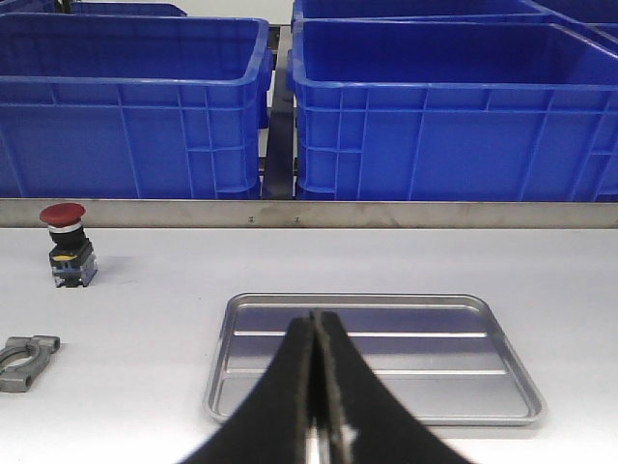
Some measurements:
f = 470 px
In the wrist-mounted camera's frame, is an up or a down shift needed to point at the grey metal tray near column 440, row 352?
Nudge it down.

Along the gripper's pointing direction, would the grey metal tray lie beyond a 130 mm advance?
yep

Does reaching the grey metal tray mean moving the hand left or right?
That's right.

